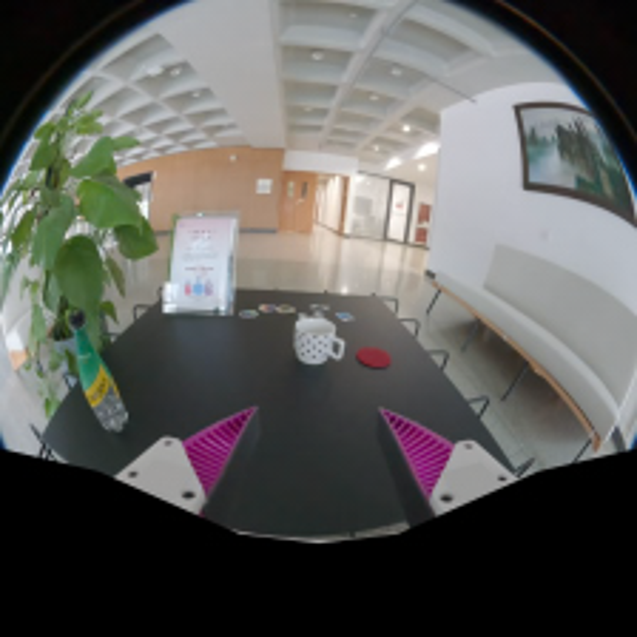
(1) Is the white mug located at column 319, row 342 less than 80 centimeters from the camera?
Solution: yes
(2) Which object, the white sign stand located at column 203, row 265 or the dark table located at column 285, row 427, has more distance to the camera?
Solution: the white sign stand
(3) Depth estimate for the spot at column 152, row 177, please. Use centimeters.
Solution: 587.2 centimeters
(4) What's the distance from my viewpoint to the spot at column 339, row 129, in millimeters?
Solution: 5042 millimeters
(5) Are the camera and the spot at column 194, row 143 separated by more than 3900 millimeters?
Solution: yes
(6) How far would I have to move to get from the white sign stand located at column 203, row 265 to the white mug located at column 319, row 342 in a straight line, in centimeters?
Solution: 47.0 centimeters
